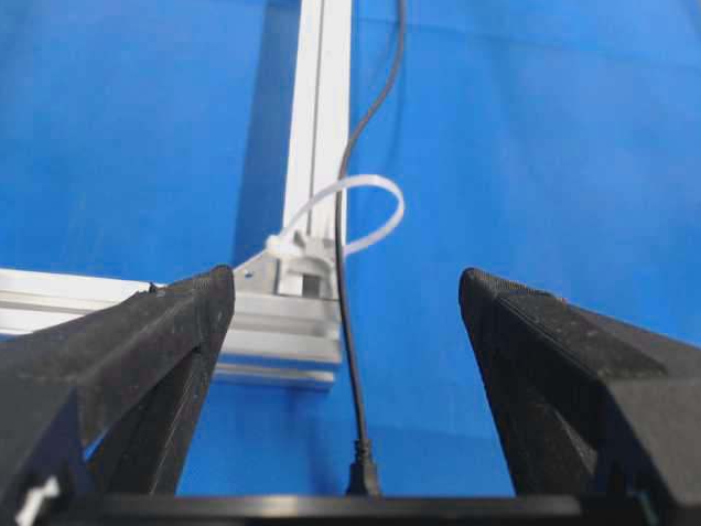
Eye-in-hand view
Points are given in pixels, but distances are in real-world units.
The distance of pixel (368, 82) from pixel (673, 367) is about 14.7 inches.
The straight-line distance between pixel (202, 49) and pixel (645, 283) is 11.4 inches.
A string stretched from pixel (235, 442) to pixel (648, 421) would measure 9.3 inches.
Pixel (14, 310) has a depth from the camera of 11.4 inches.
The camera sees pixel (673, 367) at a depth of 3.4 inches.
